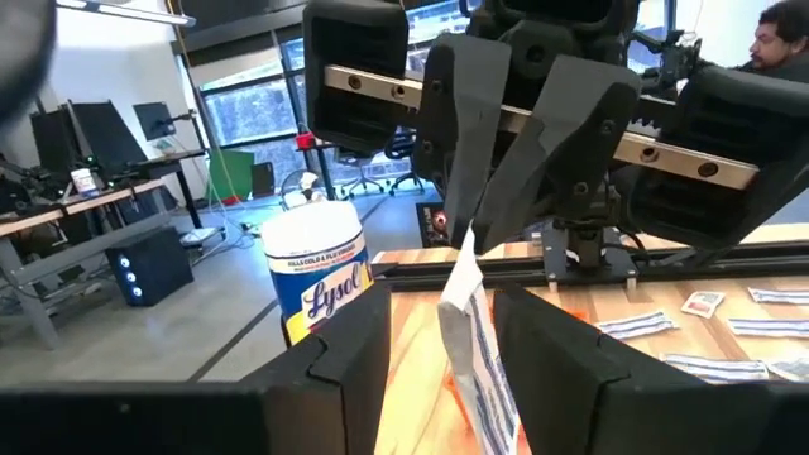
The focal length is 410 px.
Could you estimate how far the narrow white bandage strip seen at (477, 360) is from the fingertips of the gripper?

0.018m.

